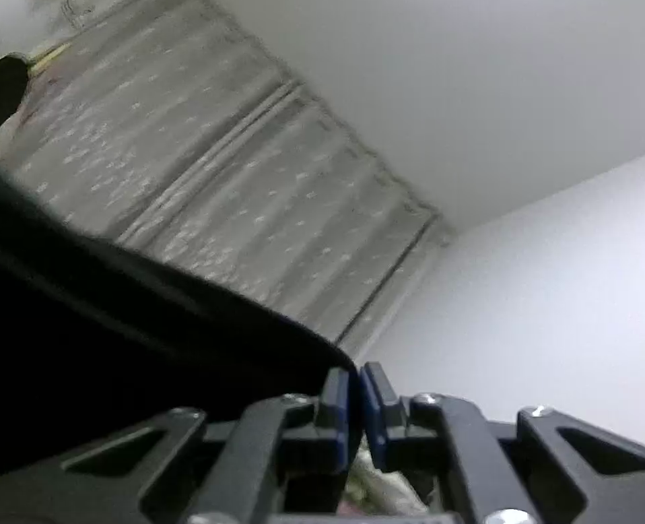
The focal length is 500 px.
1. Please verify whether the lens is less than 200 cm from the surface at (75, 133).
No.
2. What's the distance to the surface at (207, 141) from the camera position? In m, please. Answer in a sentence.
The distance between the lens and the surface at (207, 141) is 2.763 m.
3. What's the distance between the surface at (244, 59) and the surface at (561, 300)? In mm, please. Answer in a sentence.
The surface at (244, 59) and the surface at (561, 300) sit about 2345 mm from each other.
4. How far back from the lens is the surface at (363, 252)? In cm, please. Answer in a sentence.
Measured from the camera, the surface at (363, 252) is 302.2 cm away.
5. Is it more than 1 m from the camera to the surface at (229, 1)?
Yes.
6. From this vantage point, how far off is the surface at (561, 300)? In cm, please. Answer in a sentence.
In this image, the depth of the surface at (561, 300) is roughly 174.0 cm.
